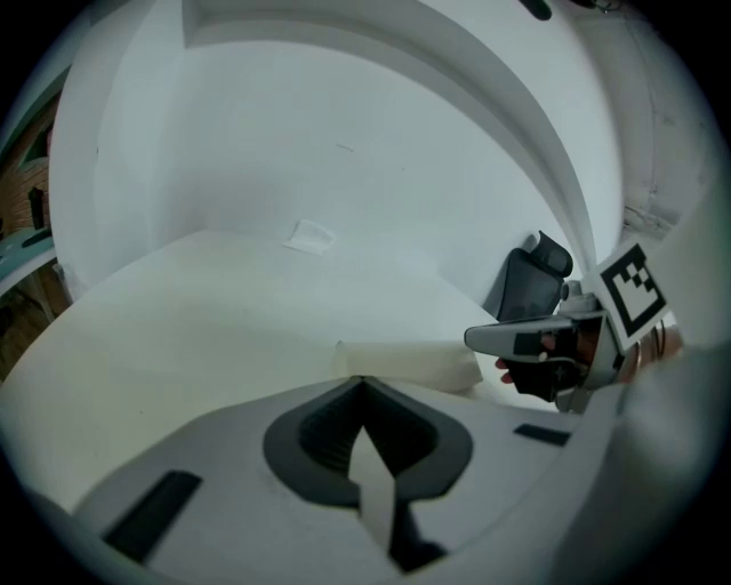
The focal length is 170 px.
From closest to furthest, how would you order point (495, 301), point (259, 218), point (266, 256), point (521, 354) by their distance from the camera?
point (521, 354)
point (266, 256)
point (259, 218)
point (495, 301)

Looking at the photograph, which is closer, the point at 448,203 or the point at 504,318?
the point at 448,203

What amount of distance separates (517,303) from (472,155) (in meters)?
0.739

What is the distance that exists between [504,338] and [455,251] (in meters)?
0.571

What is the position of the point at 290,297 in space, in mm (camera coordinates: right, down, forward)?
(-107, 7, 235)

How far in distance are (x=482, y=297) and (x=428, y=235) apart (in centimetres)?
51.6

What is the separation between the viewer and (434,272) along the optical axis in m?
0.638

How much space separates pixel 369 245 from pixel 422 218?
192 millimetres

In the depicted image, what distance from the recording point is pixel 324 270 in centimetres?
35.8

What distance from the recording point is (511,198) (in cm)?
54.4

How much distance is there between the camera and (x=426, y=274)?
576 millimetres

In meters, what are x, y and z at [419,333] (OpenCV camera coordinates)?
(0.084, 0.063, 0.257)

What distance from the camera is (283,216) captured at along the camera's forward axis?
0.417 metres

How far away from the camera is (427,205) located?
49.6cm

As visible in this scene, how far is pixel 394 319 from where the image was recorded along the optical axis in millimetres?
271

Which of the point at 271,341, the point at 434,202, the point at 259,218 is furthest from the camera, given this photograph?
the point at 434,202

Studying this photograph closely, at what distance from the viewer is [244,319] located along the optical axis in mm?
171

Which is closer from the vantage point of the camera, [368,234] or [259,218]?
[259,218]

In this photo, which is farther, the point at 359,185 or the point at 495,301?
the point at 495,301

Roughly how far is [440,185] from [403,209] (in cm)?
15.0

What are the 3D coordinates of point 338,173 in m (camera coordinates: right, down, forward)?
(-0.071, -0.313, 0.396)

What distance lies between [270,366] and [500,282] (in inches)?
40.76

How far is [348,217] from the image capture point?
0.464 m
